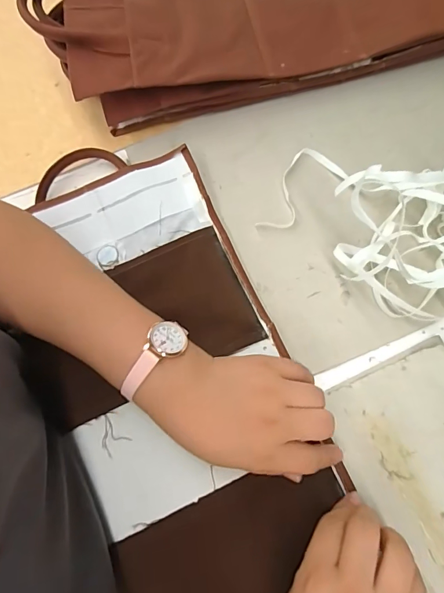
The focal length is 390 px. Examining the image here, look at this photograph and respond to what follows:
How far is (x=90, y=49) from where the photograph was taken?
1.281 feet

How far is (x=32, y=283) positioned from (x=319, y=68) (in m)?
0.37

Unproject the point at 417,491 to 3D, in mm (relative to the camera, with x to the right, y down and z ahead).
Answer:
(150, 145, 320)

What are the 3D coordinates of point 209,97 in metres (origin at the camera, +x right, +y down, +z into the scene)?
(-0.013, -0.224, 0.412)

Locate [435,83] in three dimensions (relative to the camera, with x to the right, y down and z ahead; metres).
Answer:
(0.248, -0.250, 0.421)

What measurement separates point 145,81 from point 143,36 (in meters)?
0.05

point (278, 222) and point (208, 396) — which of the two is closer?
point (208, 396)

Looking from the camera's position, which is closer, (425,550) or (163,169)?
(425,550)

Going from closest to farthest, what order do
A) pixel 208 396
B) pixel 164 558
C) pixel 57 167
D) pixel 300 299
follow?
pixel 208 396
pixel 164 558
pixel 300 299
pixel 57 167

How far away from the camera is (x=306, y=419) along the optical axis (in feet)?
0.95

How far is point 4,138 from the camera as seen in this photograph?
45.8 cm

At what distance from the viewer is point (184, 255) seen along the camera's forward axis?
381mm

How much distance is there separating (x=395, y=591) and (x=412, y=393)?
0.14 metres

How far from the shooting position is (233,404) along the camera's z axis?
282mm

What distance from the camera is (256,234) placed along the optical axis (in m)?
0.39

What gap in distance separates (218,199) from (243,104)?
0.416 feet

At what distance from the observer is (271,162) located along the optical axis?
1.335 ft

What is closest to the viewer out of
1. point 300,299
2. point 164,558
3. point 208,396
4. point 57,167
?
point 208,396

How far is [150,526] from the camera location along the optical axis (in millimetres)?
326

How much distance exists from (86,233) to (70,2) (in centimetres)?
26.5

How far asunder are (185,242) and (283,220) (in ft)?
0.33

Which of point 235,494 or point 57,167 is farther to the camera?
point 57,167

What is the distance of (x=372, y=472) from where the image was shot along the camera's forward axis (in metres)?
0.33
